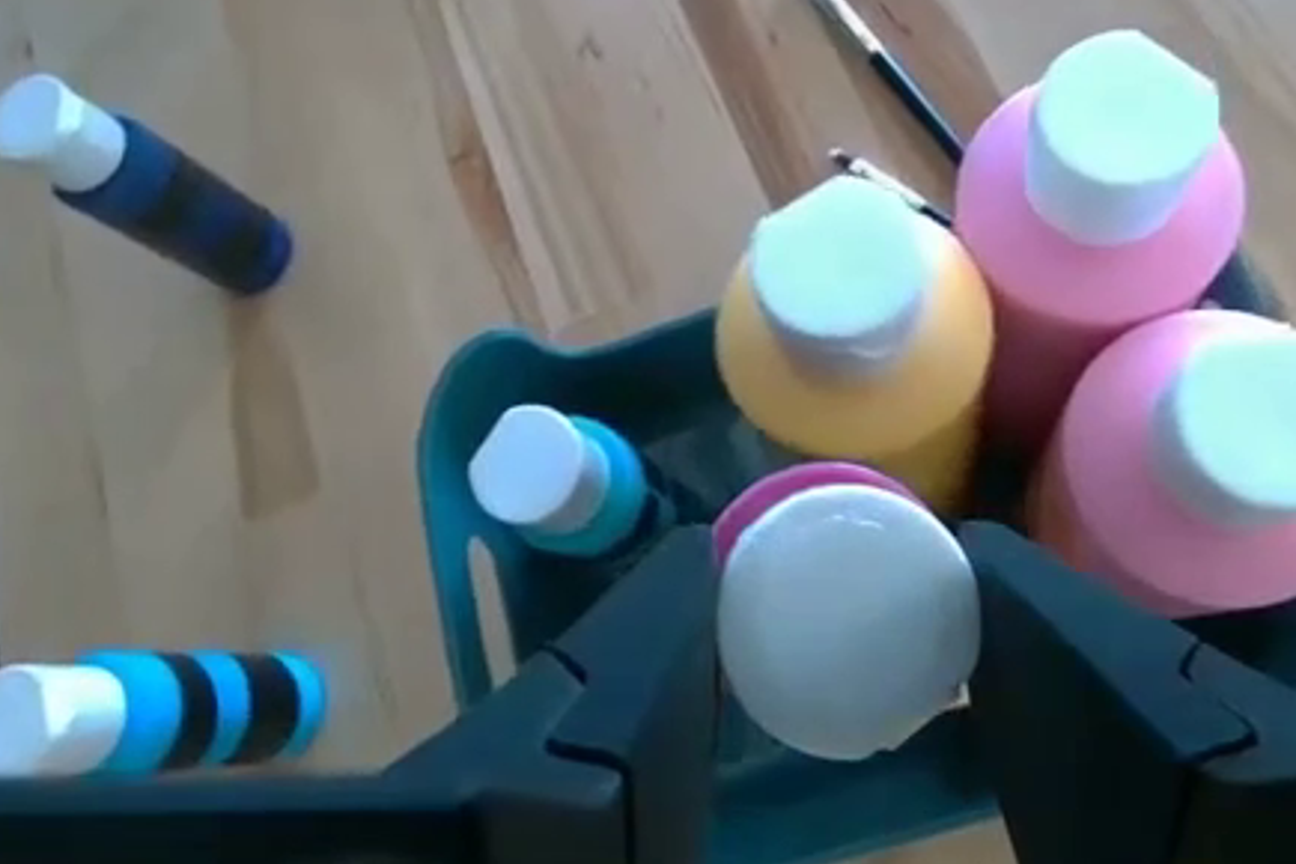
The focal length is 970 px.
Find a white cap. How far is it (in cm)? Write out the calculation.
Pixel: (1121, 135)
Edge pixels: (1037, 93), (1184, 183)
Size in the image = √((1184 - 1037)² + (183 - 93)²) = 172 px
Physical size ≈ 2.6 cm
Depth = focal length · physical size / size in the image = 970 · 2.6 / 172 = 14.7 cm
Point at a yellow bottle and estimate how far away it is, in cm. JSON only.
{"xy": [856, 314], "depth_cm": 14.4}
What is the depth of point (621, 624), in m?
0.08
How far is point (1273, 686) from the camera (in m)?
0.07
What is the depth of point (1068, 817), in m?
0.08
